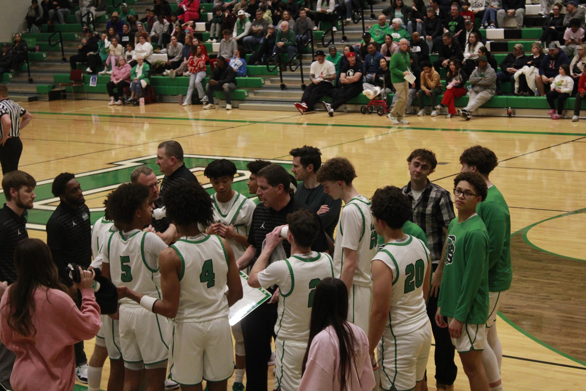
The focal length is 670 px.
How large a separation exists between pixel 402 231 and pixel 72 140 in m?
12.4

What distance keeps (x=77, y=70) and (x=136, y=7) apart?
5234mm

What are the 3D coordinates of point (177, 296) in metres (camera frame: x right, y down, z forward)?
(-0.57, 0.50, 3.28)

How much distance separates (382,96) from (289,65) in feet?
12.3

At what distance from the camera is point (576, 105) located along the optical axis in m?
14.1

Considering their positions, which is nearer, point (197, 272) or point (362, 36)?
point (197, 272)

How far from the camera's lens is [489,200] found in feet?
12.6

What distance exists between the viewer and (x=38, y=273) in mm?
3010

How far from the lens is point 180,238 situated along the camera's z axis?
3.39 metres

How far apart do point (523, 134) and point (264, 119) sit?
6.35m

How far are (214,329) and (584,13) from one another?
15.7 metres

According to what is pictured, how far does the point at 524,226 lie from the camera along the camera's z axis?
25.3 feet

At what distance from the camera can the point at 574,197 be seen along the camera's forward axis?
8.72m

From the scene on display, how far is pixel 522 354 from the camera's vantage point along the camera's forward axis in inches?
183

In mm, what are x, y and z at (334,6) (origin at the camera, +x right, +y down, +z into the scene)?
(1279, -5753, 20406)

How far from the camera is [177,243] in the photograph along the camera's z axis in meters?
3.32

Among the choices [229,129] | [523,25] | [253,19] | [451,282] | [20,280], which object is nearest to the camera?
[20,280]

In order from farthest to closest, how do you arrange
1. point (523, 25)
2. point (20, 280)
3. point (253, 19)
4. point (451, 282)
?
point (253, 19), point (523, 25), point (451, 282), point (20, 280)

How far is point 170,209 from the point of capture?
3.36 m

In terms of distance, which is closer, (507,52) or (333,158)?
(333,158)

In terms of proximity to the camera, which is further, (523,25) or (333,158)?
(523,25)

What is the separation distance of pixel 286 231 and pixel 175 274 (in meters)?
0.69

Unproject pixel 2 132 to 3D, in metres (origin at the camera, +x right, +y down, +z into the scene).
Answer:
(-3.84, -0.83, 8.84)
